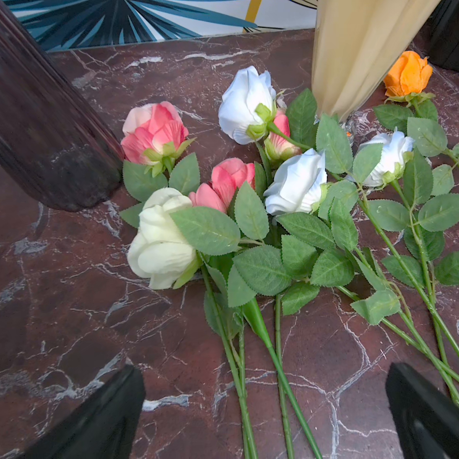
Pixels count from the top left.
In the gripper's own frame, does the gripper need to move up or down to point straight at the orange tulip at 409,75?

Up.

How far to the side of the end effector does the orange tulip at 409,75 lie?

20.9cm right.

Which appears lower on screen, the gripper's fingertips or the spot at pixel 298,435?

The spot at pixel 298,435.

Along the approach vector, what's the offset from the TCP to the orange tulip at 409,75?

36.2cm.

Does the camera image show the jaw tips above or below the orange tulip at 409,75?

Below.

